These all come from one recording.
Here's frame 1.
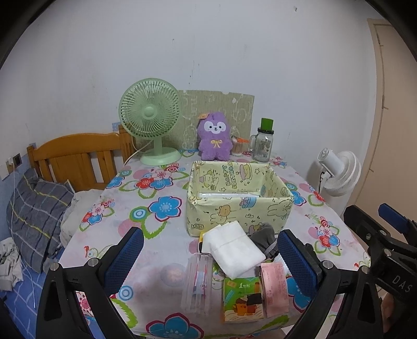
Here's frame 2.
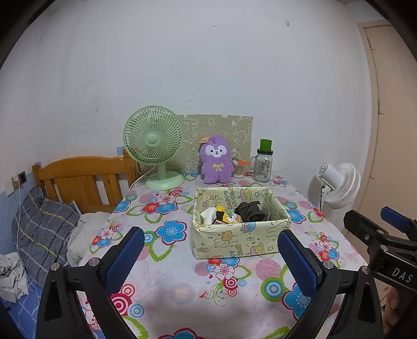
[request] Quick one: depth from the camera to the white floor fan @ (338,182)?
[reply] Along the camera's viewing axis, the white floor fan @ (338,182) is 670 mm out.
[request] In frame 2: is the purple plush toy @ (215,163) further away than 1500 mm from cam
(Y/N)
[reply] N
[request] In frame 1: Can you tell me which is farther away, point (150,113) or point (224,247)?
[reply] From the camera's viewpoint, the farther of point (150,113) and point (224,247) is point (150,113).
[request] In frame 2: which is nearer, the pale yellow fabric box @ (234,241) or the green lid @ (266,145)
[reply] Looking at the pale yellow fabric box @ (234,241) and the green lid @ (266,145), the camera sits closer to the pale yellow fabric box.
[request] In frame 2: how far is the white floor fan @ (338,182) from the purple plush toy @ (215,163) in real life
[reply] The white floor fan @ (338,182) lies at a distance from the purple plush toy @ (215,163) of about 688 mm.
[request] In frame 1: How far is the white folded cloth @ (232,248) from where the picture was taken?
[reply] The camera's distance to the white folded cloth @ (232,248) comes out to 230 mm.
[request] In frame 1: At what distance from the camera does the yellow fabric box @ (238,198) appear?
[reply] The z-distance from the camera to the yellow fabric box @ (238,198) is 255 mm.
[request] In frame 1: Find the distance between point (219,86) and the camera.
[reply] Looking through the camera, point (219,86) is about 620 mm away.
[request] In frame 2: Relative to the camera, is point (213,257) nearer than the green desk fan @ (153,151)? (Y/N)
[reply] Y
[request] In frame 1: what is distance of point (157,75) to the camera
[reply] Point (157,75) lies at roughly 563 mm from the camera.
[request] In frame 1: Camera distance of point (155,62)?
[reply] From where the picture was taken, point (155,62) is about 528 mm away.
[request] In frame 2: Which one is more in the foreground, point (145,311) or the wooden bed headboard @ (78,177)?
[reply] Of the wooden bed headboard @ (78,177) and point (145,311), the one nearer the lens is point (145,311).
